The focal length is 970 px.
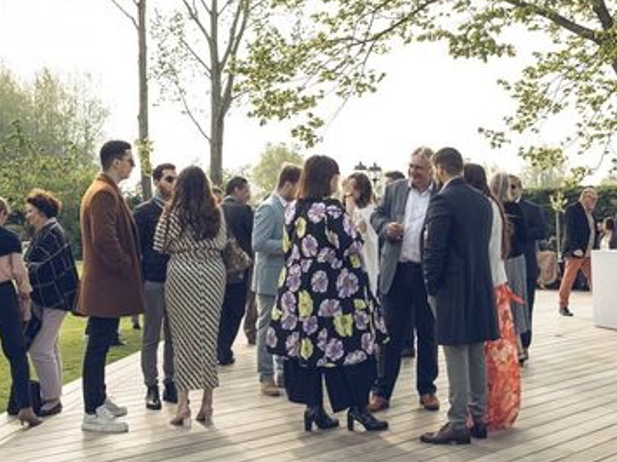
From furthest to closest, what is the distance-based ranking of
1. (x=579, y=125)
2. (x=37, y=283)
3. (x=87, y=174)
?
(x=87, y=174) > (x=579, y=125) > (x=37, y=283)

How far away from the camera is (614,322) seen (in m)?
11.6

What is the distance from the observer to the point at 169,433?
5988 mm

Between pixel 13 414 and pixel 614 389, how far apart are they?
441cm

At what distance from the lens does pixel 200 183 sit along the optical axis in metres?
6.09

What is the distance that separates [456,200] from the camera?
5413 mm

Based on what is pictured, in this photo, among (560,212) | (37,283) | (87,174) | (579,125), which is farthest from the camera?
(87,174)

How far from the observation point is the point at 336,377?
231 inches

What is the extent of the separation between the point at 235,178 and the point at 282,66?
6932 millimetres

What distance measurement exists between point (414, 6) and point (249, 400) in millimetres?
9600

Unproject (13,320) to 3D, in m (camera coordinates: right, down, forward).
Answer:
(-1.88, 0.57, 6.22)

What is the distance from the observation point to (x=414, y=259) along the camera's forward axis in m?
6.47

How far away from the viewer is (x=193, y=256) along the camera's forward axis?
243 inches

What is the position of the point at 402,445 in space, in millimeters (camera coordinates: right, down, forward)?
(541, 1237, 5531)

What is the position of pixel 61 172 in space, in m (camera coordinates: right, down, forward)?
(-7.32, -1.71, 29.23)

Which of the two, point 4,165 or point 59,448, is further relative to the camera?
point 4,165

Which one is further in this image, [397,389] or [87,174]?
[87,174]

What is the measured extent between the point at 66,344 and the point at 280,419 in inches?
245

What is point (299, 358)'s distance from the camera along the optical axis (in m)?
5.79

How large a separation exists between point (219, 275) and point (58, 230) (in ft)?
4.08

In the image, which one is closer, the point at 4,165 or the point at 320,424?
the point at 320,424

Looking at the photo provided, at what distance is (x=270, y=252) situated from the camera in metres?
7.56

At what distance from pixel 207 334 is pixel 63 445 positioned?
1.12 meters
